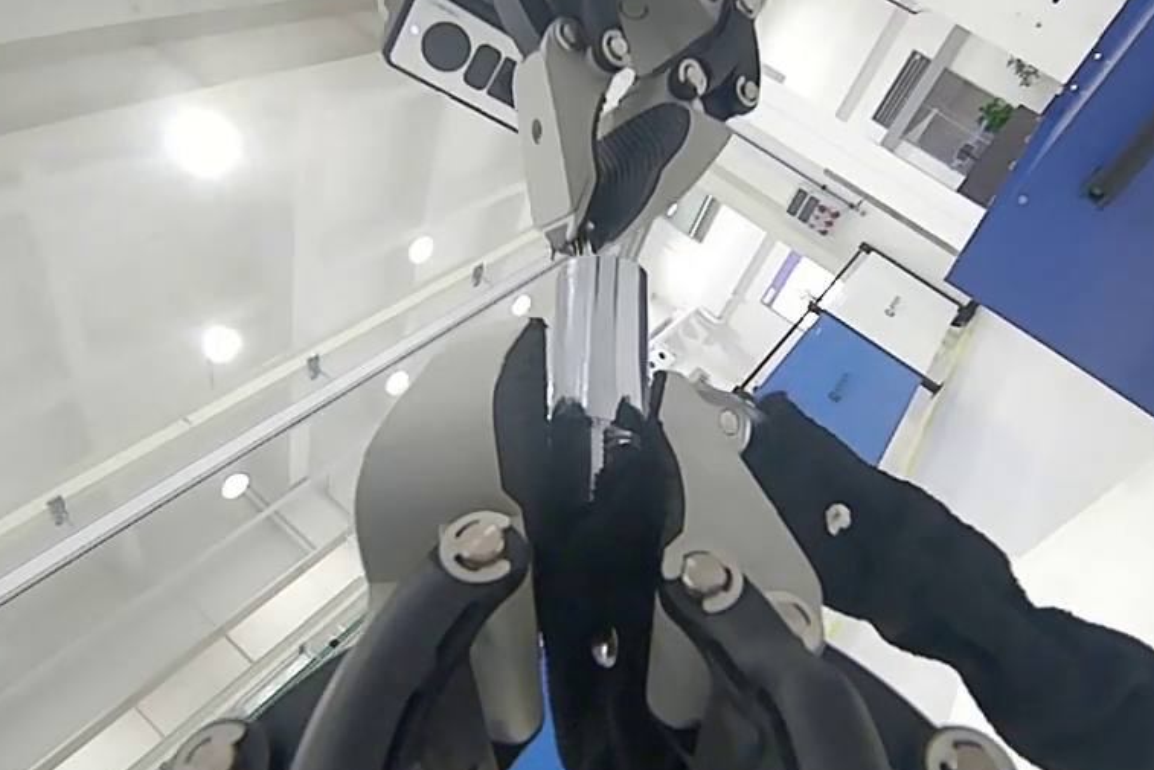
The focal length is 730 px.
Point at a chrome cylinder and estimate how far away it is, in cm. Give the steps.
Location: (598, 336)
Opposite edges: (548, 364), (647, 364)
Size in the image = 647 - 548 = 99 px
True size ≈ 1.7 cm
Distance from the camera = focal length × true size / size in the image = 730 × 1.7 / 99 = 12.5 cm
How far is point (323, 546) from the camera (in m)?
5.988
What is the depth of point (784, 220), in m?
6.064
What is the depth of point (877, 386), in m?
5.222
